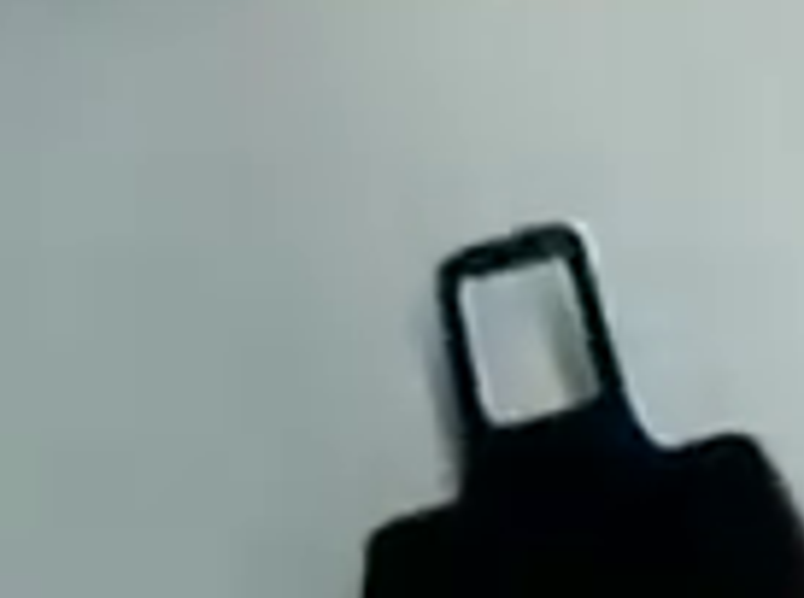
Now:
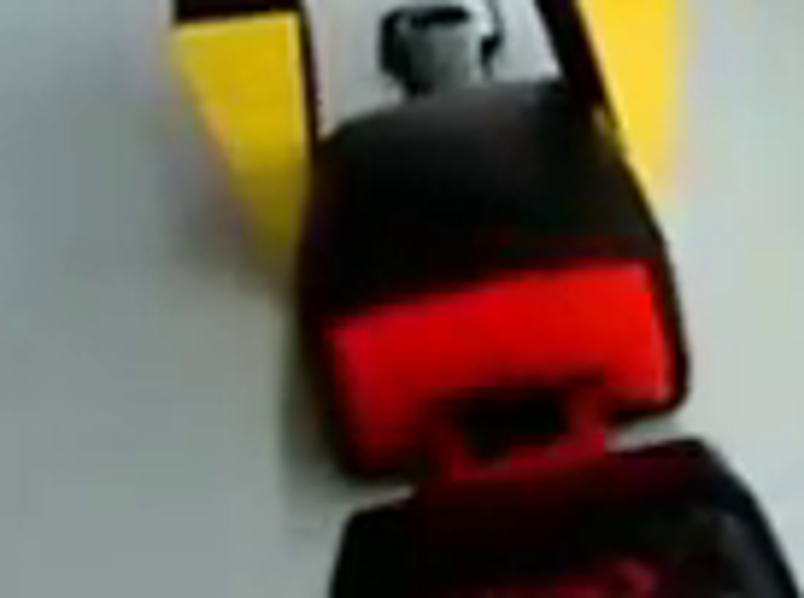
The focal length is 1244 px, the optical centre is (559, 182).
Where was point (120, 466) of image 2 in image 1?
out of view
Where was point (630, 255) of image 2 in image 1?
out of view
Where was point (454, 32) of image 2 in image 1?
out of view
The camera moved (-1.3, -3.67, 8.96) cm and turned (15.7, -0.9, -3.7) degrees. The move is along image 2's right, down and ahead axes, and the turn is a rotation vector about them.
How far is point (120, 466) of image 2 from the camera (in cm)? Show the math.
In image 1: out of view, so can't triangulate
Depth ≈ 17.9 cm
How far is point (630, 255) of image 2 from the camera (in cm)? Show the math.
In image 1: out of view, so can't triangulate
Depth ≈ 15.9 cm
